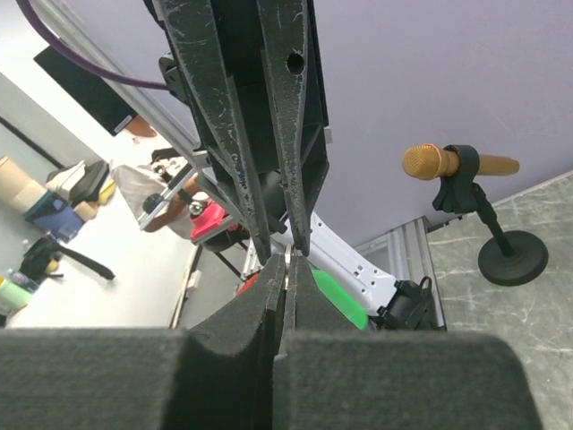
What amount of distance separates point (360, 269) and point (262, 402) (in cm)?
51.6

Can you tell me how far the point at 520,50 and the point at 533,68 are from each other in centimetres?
4.1

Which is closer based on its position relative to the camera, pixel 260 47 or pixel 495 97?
pixel 260 47

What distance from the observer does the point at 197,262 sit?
3401mm

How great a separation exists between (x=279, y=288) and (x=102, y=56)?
2.351 ft

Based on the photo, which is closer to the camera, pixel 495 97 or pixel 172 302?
pixel 495 97

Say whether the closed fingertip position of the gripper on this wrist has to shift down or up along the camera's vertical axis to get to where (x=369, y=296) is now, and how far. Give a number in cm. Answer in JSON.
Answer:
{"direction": "down", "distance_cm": 9.9}

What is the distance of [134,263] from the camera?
287.4 centimetres

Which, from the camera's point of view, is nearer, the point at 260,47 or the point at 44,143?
the point at 260,47

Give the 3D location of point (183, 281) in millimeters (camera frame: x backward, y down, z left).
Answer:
(-3162, 536, 828)

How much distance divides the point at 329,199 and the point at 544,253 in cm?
42.1

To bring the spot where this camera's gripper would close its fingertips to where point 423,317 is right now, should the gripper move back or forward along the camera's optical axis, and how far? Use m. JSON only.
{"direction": "forward", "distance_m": 0.458}

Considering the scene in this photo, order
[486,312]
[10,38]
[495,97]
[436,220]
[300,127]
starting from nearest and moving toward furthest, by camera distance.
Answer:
[300,127], [486,312], [495,97], [436,220], [10,38]

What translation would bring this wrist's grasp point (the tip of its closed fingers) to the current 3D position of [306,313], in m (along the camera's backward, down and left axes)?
(0.062, 0.004, -0.003)

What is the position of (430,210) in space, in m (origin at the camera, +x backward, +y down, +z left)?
(-0.841, -0.011, -0.317)

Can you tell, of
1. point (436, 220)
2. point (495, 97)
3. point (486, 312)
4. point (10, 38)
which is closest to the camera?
point (486, 312)

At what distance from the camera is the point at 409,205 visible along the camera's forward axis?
842 mm

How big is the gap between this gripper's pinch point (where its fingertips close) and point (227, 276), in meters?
2.792

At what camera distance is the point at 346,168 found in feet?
2.638

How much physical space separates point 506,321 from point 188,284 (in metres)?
2.851

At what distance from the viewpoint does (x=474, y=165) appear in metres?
0.534

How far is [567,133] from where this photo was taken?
0.681 metres

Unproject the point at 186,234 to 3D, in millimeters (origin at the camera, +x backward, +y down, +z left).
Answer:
(-1659, 81, 419)

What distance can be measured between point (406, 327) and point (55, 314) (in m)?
2.349

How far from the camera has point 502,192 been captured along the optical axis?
776 millimetres

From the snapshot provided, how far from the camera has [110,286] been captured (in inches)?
104.47

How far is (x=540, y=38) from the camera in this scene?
1.950 feet
